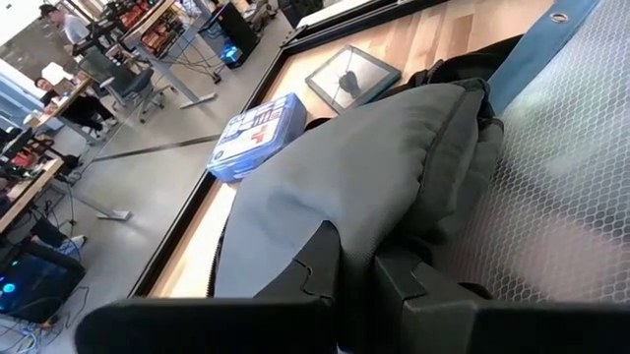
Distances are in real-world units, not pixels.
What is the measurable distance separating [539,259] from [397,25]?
1.806 feet

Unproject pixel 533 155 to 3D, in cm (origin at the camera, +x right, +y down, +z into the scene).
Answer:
(10.3, -1.2, 15.1)

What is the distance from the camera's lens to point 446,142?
113mm

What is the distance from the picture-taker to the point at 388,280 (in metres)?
0.066

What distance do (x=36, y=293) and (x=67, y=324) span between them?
39.8 cm

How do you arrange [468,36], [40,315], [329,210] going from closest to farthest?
[329,210] < [468,36] < [40,315]

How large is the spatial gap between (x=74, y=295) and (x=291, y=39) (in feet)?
9.513

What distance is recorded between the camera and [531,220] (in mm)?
138

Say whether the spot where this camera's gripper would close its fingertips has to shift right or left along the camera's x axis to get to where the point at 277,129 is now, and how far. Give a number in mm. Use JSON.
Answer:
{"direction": "left", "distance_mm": 71}

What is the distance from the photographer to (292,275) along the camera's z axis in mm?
67

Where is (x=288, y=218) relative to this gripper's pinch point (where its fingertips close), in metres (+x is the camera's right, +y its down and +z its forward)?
(-0.020, -0.006, 0.003)

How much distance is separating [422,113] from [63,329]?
10.268 feet

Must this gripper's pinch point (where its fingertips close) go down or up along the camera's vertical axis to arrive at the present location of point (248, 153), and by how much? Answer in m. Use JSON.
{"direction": "up", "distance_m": 0.059}

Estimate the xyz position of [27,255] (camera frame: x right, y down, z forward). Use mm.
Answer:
(-2248, 582, 2443)

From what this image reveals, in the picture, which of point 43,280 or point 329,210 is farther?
point 43,280

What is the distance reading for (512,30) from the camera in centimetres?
41.7

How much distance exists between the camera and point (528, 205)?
14.1 centimetres

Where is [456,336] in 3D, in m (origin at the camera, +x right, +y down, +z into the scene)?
(0.018, 0.020, 0.041)

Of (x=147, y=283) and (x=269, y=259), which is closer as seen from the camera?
(x=269, y=259)

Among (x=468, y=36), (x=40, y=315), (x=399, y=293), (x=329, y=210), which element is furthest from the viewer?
(x=40, y=315)

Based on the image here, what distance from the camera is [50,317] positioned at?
2.505 m

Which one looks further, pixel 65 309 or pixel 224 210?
pixel 65 309

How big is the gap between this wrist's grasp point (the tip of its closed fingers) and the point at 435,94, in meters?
0.068

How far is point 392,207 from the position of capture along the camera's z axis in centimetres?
8.8

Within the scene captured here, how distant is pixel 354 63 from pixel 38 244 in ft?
10.368

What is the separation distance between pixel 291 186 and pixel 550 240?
11.0cm

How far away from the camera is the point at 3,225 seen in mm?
2339
